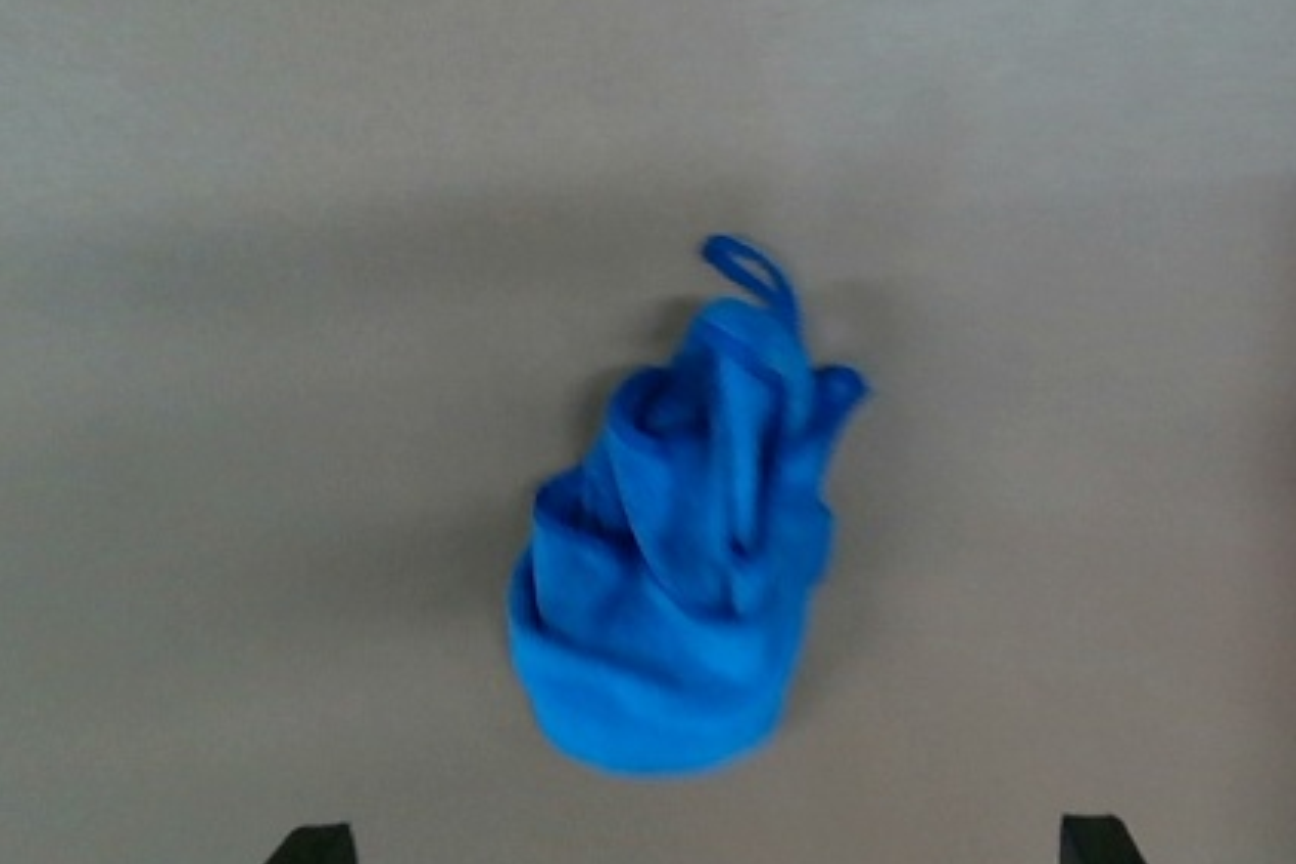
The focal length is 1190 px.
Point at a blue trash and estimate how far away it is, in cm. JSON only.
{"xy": [675, 559], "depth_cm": 31.9}
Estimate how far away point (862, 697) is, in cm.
38.3
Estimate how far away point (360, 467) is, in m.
0.363
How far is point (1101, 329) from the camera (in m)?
0.354
